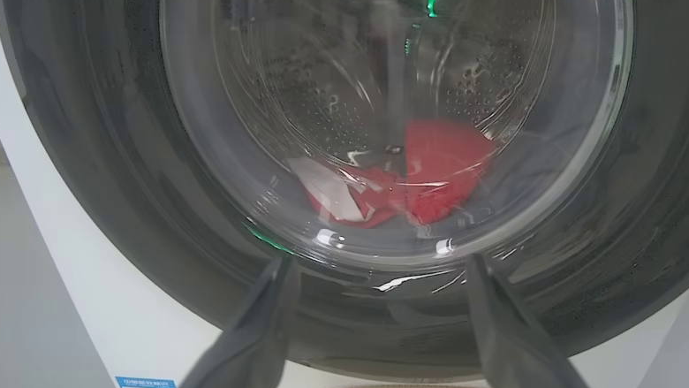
In terms of distance to the camera, which is greater: the spot at pixel [8, 209] or the spot at pixel [443, 281]? Use a full sentence.
Between the spot at pixel [8, 209] and the spot at pixel [443, 281], the one lying at greater depth is the spot at pixel [8, 209].
Is distance camera to the spot at pixel [35, 17] smaller than 20 inches?
Yes.
Is the spot at pixel [547, 308] out past 5 inches from the camera?
Yes.
